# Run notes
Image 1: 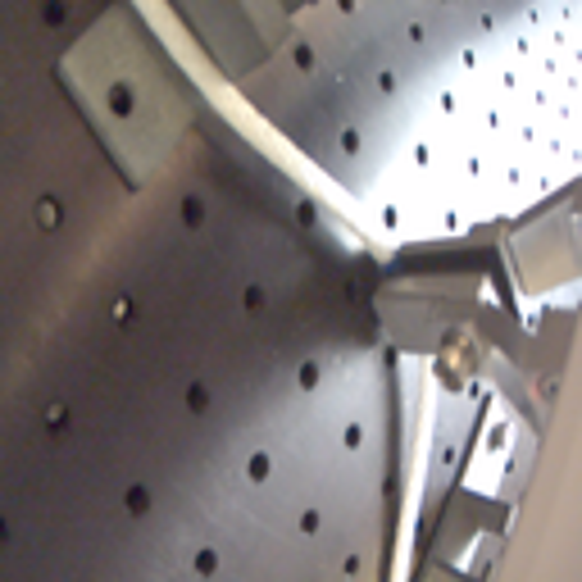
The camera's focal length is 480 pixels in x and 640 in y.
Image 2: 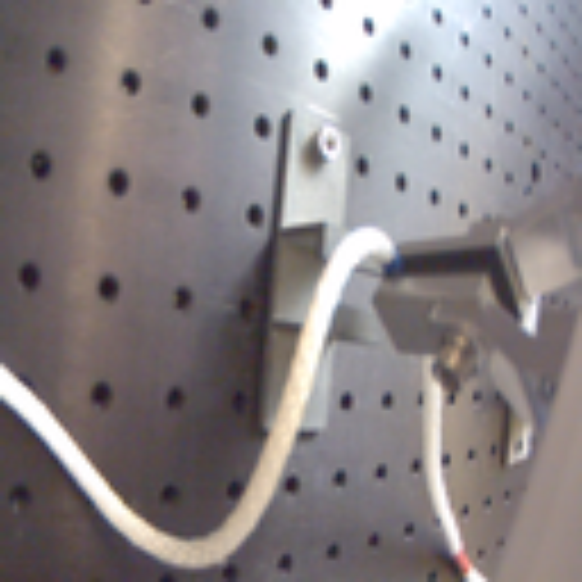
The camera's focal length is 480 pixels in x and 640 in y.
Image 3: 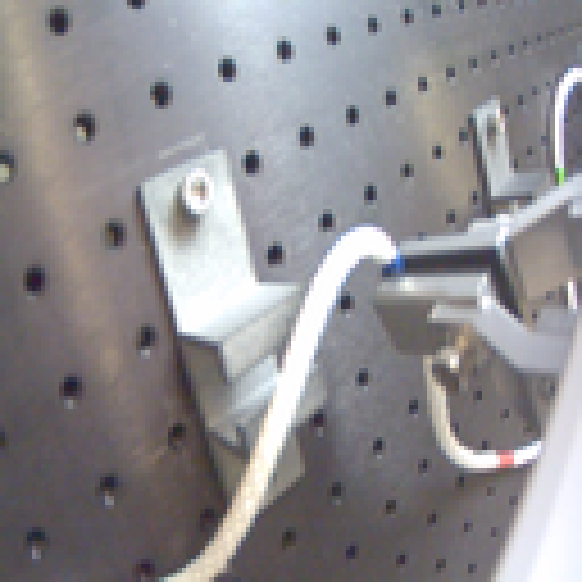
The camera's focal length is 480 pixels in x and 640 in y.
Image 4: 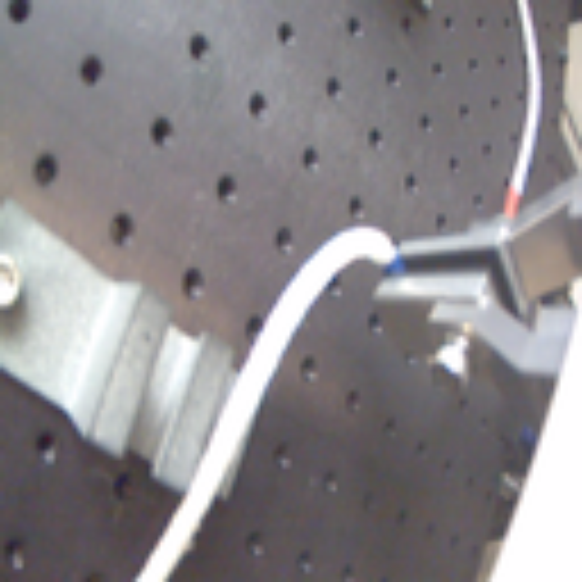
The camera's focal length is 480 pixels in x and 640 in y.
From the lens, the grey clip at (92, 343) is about 11 centimeters away.
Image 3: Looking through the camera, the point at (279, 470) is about 16 centimeters away.
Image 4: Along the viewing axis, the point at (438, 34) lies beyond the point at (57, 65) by 10 centimeters.
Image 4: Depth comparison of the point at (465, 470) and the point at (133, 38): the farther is the point at (465, 470).
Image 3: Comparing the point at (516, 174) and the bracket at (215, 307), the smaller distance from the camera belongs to the bracket at (215, 307).
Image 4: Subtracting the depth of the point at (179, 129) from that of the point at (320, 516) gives 3 centimeters.
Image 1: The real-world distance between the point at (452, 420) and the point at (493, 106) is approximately 10 centimeters.
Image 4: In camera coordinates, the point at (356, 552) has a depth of 18 centimeters.
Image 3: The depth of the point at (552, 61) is 30 centimeters.
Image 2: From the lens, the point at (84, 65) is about 13 centimeters away.
